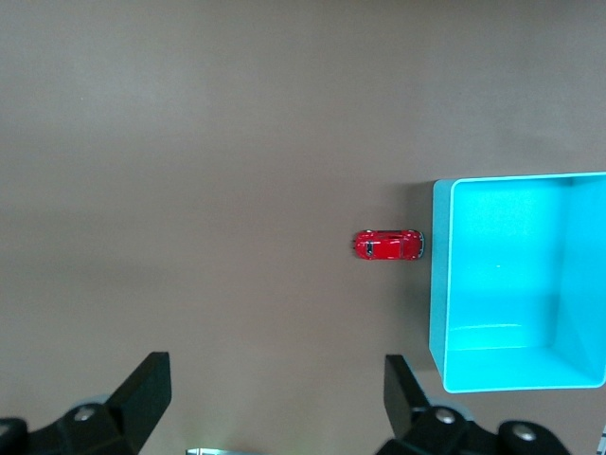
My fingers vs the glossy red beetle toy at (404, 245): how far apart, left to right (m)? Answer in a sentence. Taken left-right from the claw, the glossy red beetle toy at (404, 245) is located 0.17 m right.
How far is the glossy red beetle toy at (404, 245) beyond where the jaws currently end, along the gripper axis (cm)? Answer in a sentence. Along the tool axis, the glossy red beetle toy at (404, 245) sits beyond the tool tip by 41 cm.
